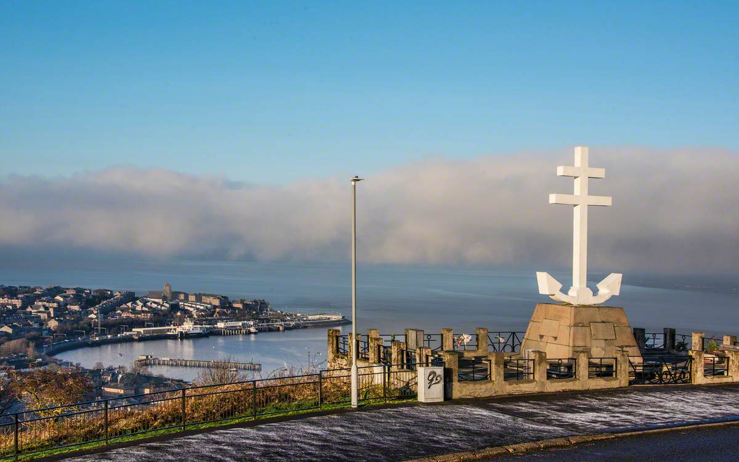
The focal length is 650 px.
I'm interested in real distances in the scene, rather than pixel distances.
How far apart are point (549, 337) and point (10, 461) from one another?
17.3 m

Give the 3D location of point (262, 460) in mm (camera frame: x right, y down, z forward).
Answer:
(-2095, 4472, 12578)

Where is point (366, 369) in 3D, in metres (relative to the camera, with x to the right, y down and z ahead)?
(-0.11, 5.50, 25.55)

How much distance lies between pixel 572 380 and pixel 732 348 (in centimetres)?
1109

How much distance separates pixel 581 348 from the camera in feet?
73.5

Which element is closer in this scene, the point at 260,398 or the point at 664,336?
the point at 260,398

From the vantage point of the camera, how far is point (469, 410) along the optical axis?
16.9m

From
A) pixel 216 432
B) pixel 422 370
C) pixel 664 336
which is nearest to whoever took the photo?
pixel 216 432

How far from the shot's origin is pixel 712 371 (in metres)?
23.7

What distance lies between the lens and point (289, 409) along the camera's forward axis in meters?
20.2

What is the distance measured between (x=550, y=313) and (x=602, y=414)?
301 inches

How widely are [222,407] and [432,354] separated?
7219mm

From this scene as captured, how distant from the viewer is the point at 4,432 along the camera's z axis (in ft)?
102

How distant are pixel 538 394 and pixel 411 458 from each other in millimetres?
7764

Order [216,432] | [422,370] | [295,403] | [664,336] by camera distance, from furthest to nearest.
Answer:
[664,336], [295,403], [422,370], [216,432]

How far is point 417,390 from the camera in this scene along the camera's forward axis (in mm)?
19422

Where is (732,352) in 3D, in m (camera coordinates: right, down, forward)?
(12.35, 4.12, 21.95)

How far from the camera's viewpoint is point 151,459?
12727 millimetres

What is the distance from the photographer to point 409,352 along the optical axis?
2483cm

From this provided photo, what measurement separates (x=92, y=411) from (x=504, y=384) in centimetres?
1142

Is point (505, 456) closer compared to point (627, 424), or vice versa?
point (505, 456)

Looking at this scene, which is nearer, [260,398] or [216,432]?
[216,432]

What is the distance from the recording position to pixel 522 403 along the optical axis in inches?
707
